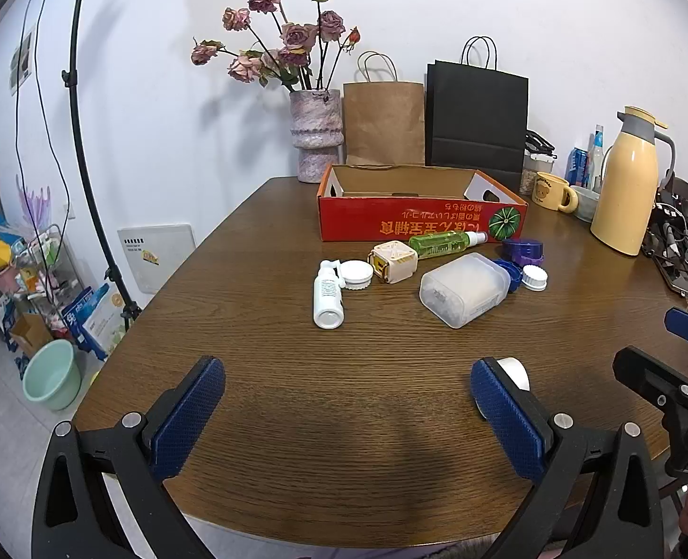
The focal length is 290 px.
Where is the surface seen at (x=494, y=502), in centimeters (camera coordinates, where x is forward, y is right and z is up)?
(12.9, 9.8, -14.8)

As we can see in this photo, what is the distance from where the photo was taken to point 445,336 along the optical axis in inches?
10.33

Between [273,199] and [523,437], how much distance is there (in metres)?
0.626

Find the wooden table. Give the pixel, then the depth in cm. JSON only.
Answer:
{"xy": [349, 421], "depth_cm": 19.6}

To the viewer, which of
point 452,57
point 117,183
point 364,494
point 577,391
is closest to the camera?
point 364,494

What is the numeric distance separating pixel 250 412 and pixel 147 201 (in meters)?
1.016

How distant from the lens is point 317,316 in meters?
0.267

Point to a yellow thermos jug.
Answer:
[629, 180]

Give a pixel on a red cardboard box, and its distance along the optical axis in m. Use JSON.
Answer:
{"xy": [411, 221], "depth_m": 0.403}

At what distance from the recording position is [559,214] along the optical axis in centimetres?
55.1

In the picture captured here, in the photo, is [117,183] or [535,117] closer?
[535,117]

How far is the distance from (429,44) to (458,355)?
755mm

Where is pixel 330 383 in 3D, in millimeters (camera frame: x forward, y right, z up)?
(225, -11, -84)

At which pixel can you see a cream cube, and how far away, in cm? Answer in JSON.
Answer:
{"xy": [393, 261], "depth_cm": 32.0}

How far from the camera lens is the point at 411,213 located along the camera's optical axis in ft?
1.300

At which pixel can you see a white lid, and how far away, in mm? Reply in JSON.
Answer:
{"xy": [355, 275], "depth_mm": 325}

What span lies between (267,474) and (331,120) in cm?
67.4

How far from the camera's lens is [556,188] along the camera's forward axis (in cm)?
54.7

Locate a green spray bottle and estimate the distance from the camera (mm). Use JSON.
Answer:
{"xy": [446, 244], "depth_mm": 372}

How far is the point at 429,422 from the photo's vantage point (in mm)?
191

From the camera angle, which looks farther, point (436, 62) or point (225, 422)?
point (436, 62)

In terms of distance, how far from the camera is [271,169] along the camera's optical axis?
794 mm

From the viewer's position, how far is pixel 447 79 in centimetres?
52.7
